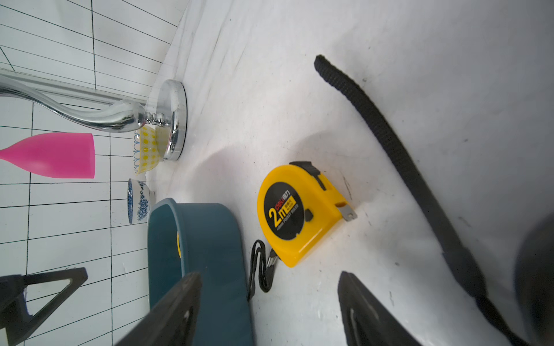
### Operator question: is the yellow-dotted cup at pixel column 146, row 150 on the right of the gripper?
no

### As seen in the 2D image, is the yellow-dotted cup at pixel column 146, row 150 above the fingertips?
yes

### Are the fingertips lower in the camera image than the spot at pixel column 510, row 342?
no

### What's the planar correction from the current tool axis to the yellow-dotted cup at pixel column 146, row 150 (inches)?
10.6 to the left; 2.3 down

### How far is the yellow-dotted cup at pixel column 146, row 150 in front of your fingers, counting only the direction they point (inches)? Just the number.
13.1

